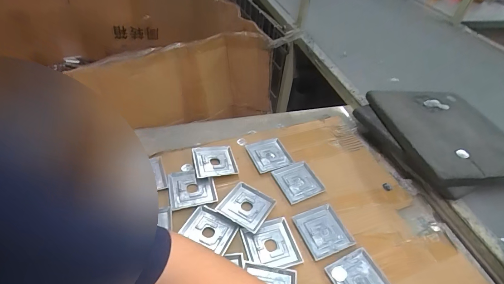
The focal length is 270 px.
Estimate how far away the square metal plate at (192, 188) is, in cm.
56.9
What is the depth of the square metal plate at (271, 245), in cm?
49.0
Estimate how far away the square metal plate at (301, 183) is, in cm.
59.8
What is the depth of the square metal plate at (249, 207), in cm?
54.0
